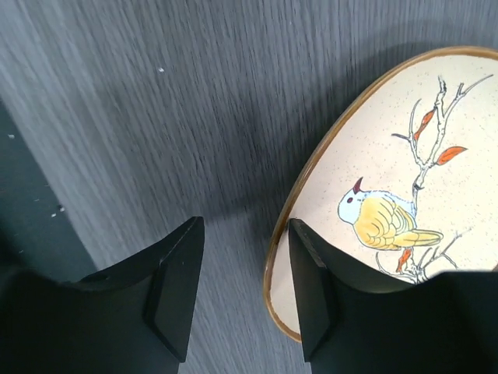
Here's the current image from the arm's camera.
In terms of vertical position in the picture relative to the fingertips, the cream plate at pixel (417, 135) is further up.
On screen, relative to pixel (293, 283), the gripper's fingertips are higher.
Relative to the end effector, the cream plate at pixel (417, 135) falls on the right.
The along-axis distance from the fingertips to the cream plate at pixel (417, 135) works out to 4.6 centimetres.
